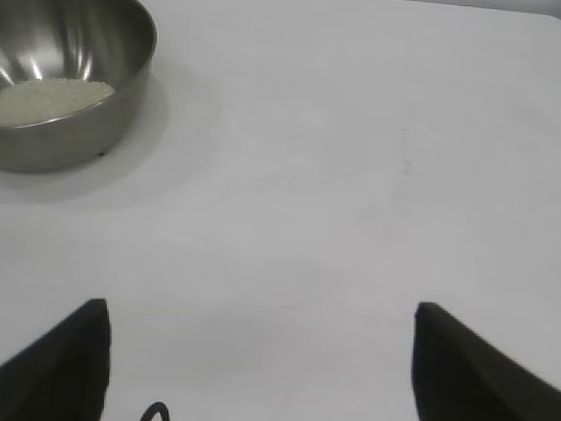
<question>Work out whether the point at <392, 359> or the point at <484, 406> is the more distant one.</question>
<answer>point at <392, 359></answer>
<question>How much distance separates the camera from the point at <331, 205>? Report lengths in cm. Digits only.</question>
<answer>40.8</answer>
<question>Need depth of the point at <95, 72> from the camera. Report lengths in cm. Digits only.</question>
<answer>46.9</answer>
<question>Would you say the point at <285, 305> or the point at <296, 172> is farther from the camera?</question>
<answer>point at <296, 172></answer>
